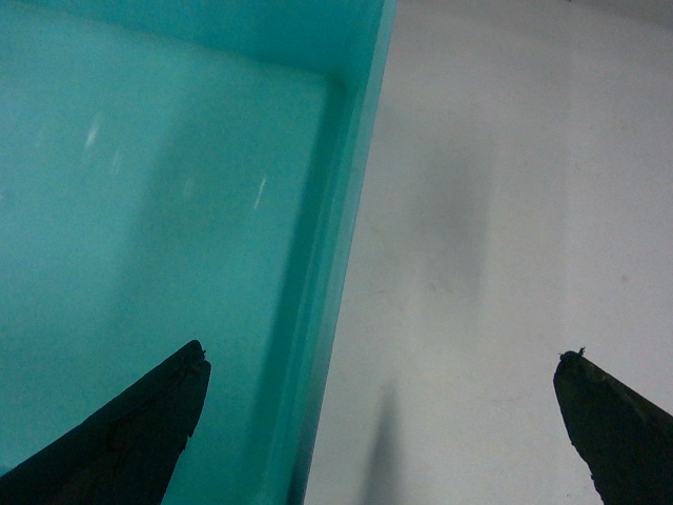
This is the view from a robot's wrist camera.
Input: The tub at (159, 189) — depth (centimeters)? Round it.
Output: 21 cm.
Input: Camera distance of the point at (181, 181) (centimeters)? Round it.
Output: 21 cm.
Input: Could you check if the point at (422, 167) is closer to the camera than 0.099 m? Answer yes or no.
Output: No.
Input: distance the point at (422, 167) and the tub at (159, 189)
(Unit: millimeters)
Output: 139 mm.
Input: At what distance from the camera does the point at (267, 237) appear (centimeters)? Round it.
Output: 21 cm.
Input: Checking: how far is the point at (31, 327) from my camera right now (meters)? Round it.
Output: 0.19 m.
